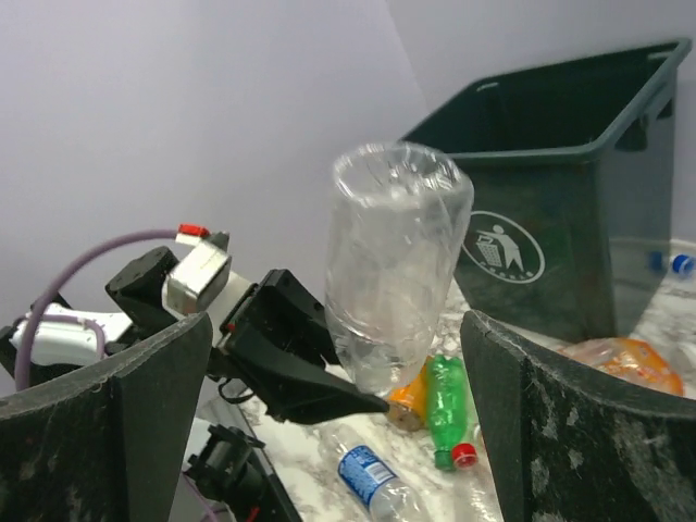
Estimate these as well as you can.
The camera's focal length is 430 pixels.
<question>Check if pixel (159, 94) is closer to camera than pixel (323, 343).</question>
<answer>no</answer>
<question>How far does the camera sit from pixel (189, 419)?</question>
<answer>12.8 centimetres</answer>
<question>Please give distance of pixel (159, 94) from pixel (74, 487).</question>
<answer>76.9 centimetres</answer>
